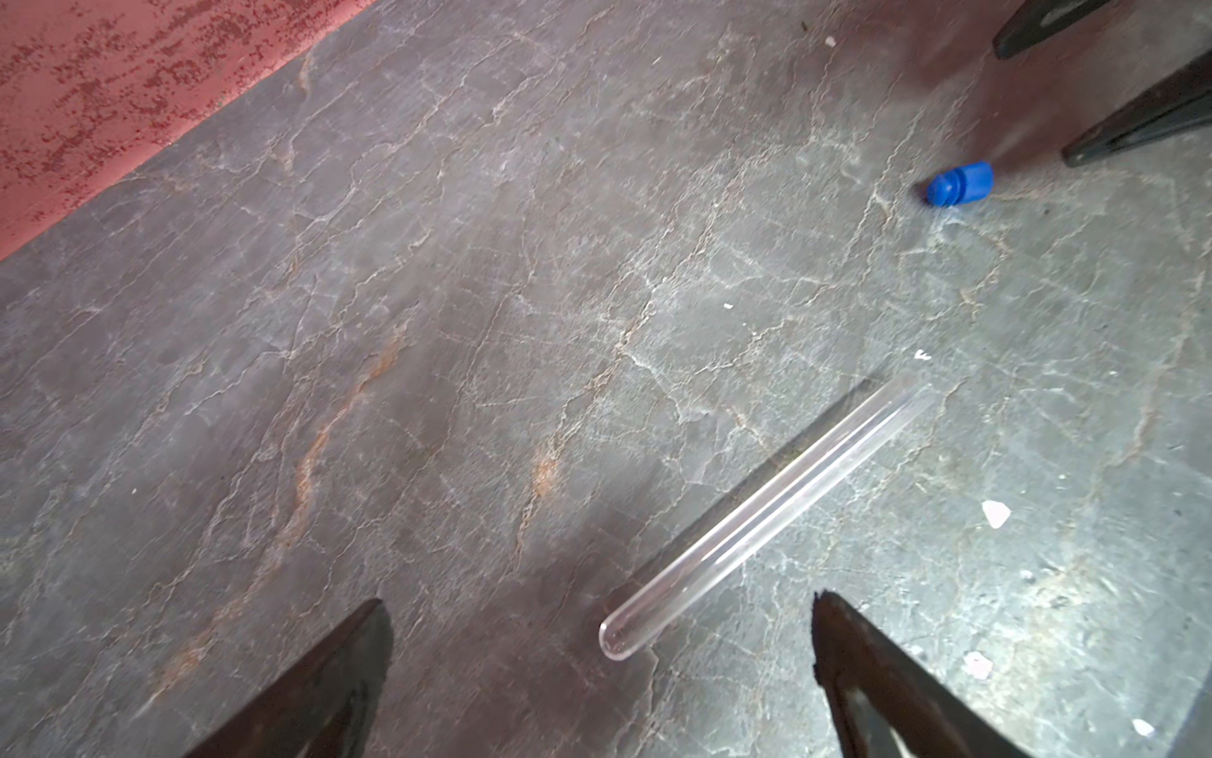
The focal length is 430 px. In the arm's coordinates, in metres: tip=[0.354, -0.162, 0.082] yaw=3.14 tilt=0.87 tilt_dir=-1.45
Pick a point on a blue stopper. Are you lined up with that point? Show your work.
Blue stopper: pixel (961, 185)
Where the gripper would land if it went straight down: (631, 596)
Error right in the image ≈ 0.153 m
Error up in the image ≈ 0.154 m
Image right, in the arm's axes = (cos(yaw), sin(yaw)) = (cos(3.14), sin(3.14)) = (-1.000, 0.002)
Image up, in the arm's axes = (-sin(yaw), cos(yaw)) = (-0.002, -1.000)
Move = error right × image right + error up × image up = 0.153 × (-1.000, 0.002) + 0.154 × (-0.002, -1.000) = (-0.153, -0.154) m
Target = tip + move = (0.354, -0.162) + (-0.153, -0.154) = (0.201, -0.316) m
Distance to move = √((-0.153)² + (-0.154)²) = 0.217 m
Lined up (within 0.02 m)? 0.217 ≥ 0.02, so no
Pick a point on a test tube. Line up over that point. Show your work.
Test tube: pixel (906, 396)
Where the gripper would land if it went straight down: (631, 596)
Error right in the image ≈ 0.114 m
Error up in the image ≈ 0.068 m
Image right, in the arm's axes = (cos(yaw), sin(yaw)) = (cos(3.14), sin(3.14)) = (-1.000, 0.002)
Image up, in the arm's axes = (-sin(yaw), cos(yaw)) = (-0.002, -1.000)
Move = error right × image right + error up × image up = 0.114 × (-1.000, 0.002) + 0.068 × (-0.002, -1.000) = (-0.114, -0.068) m
Target = tip + move = (0.354, -0.162) + (-0.114, -0.068) = (0.240, -0.230) m
Distance to move = √((-0.114)² + (-0.068)²) = 0.133 m
Lined up before moving (within 0.02 m)? 0.133 ≥ 0.02, so no
